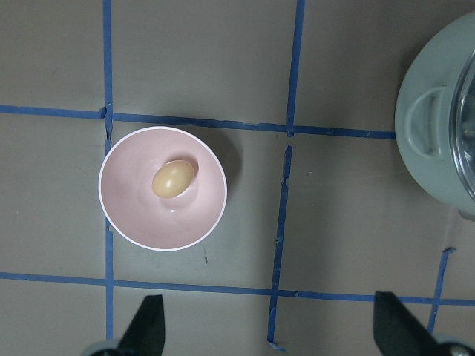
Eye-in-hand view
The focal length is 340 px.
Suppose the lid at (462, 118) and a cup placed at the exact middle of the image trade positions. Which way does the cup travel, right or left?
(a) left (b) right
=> b
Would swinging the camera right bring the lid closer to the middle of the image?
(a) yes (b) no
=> a
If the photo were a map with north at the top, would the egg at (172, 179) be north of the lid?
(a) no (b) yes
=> a
